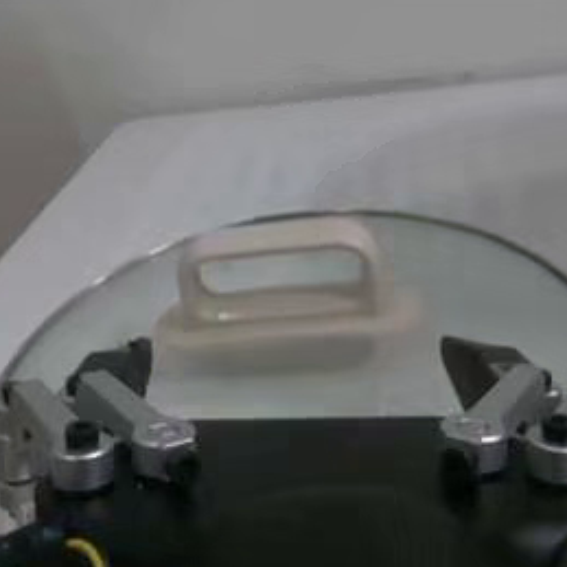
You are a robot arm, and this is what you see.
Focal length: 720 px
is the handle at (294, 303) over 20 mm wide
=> yes
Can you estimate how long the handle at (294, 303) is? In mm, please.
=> 89 mm
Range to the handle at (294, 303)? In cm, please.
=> 31.6 cm
